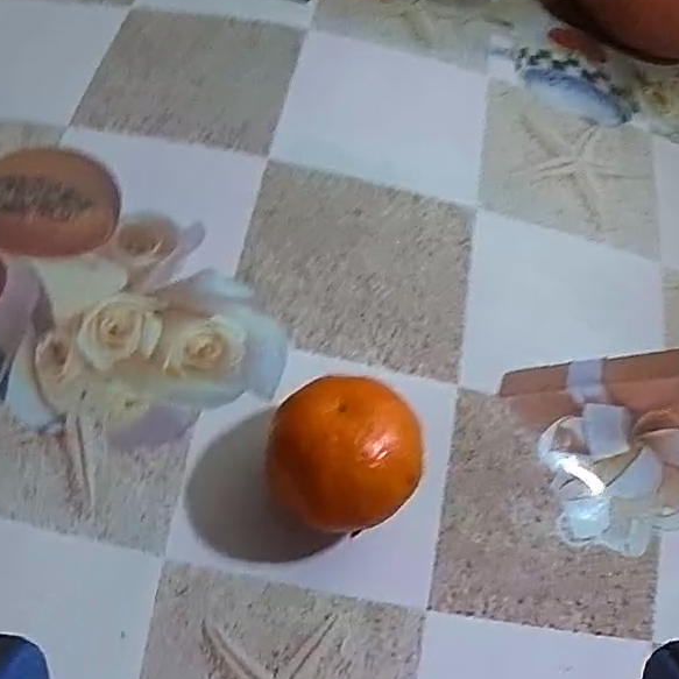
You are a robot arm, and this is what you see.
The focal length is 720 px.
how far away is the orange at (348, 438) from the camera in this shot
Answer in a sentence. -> In this image, the depth of the orange at (348, 438) is roughly 15.4 centimetres.
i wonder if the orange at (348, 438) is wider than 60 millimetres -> No
